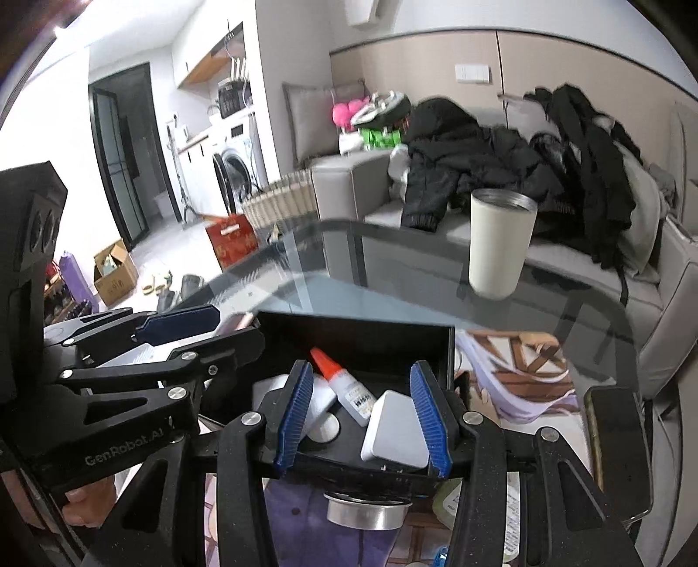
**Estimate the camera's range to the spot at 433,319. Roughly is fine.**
About 0.32 m.

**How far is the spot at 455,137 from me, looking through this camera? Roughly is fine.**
About 0.82 m.

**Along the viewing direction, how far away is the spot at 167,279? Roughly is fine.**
About 1.42 m.

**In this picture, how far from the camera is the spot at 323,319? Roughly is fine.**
About 0.22 m.

